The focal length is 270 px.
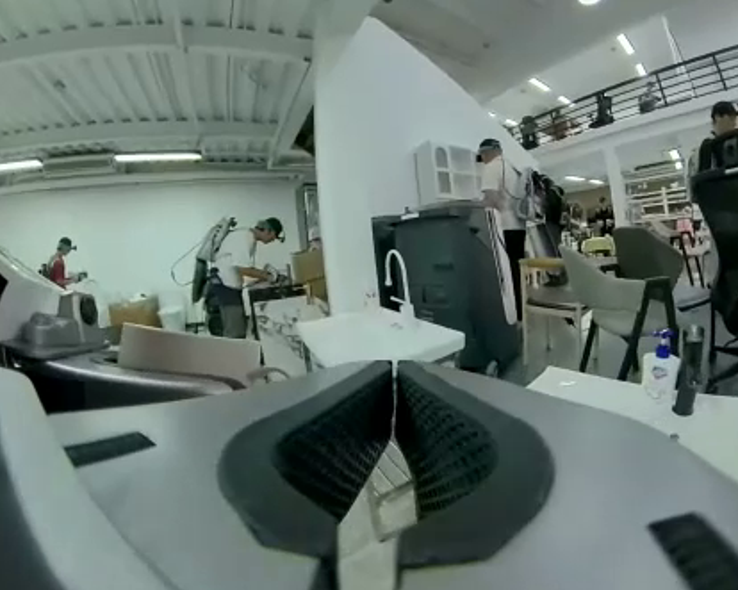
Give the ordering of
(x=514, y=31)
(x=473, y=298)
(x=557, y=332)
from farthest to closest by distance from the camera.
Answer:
(x=514, y=31), (x=557, y=332), (x=473, y=298)

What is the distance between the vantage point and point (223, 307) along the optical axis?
2445 millimetres

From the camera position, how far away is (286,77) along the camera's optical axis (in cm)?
211.0

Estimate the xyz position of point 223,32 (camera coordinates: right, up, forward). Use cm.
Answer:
(-117.7, 187.4, 130.9)

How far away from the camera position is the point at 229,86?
209.6 centimetres

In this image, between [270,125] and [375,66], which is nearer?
[375,66]

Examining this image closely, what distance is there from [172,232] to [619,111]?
8607 mm

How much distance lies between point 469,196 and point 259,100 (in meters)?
2.724

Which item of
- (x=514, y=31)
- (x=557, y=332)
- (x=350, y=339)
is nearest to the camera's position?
(x=350, y=339)

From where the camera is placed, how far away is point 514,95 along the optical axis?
564.6 cm

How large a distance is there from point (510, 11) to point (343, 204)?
20.886 feet

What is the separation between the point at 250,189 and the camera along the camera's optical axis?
4239mm

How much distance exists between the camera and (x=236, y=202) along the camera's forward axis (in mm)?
4180

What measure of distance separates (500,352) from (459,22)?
21.998 feet

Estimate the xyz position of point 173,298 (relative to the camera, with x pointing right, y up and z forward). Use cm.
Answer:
(-324.0, -18.6, 408.9)

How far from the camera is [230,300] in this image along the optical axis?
244.7 centimetres

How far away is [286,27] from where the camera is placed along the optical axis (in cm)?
142.7

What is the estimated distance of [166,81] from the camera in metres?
1.827

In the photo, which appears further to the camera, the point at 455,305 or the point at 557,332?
the point at 557,332

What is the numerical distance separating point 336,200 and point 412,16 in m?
5.726

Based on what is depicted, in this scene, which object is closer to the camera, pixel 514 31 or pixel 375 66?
pixel 375 66

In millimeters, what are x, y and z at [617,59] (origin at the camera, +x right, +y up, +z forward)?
(5603, 4952, 3041)

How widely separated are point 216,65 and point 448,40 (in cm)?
573.8
